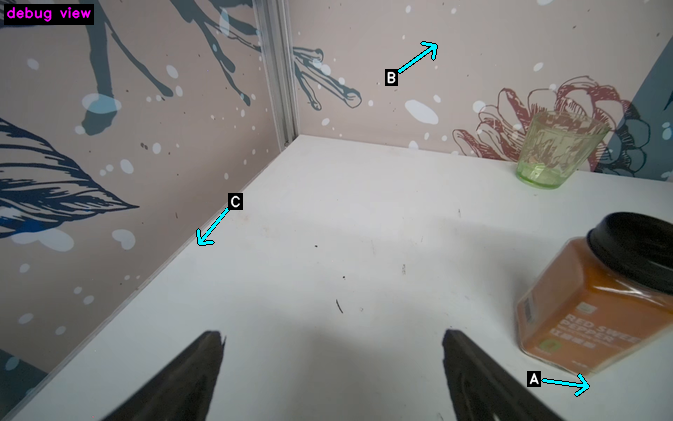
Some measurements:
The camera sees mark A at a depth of 16.2 cm.
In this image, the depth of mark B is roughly 37.7 cm.
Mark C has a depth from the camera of 27.8 cm.
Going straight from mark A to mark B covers 41.7 cm.
